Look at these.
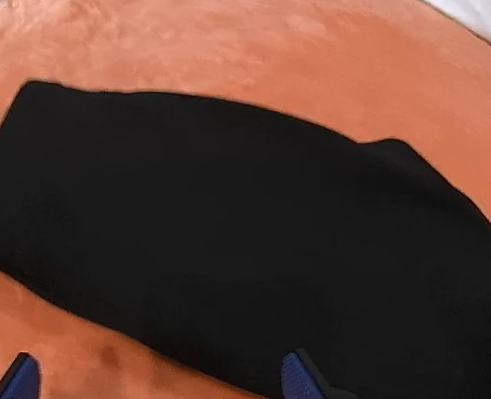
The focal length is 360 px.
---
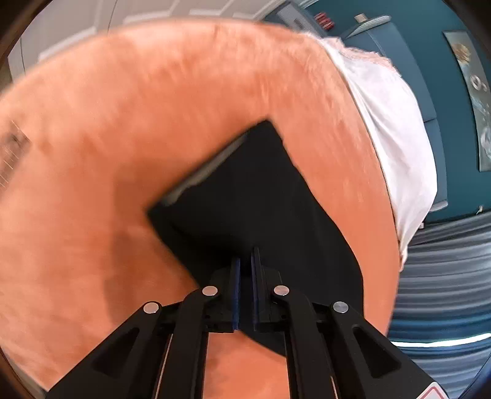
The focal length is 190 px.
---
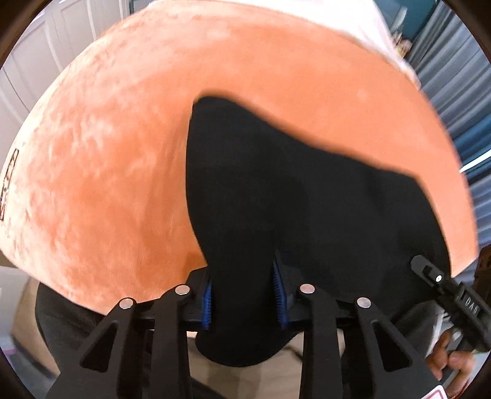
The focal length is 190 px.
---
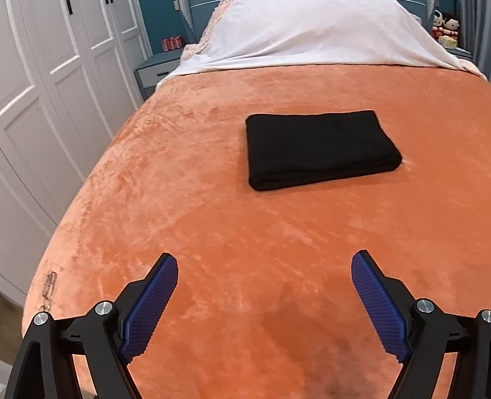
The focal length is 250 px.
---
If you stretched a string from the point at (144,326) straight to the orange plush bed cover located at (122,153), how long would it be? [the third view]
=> 19.6 cm
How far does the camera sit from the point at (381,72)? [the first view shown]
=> 44.7 cm
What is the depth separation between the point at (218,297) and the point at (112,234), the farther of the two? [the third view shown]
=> 6.1 cm
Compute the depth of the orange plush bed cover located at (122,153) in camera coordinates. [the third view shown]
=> 18.5 cm
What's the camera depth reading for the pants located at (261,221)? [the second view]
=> 19.4 cm
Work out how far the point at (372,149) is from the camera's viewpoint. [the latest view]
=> 43.2 cm
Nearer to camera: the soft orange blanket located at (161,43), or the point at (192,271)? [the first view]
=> the point at (192,271)
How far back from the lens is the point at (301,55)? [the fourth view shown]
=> 97.0 cm
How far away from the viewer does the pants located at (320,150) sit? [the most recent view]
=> 45.8 cm
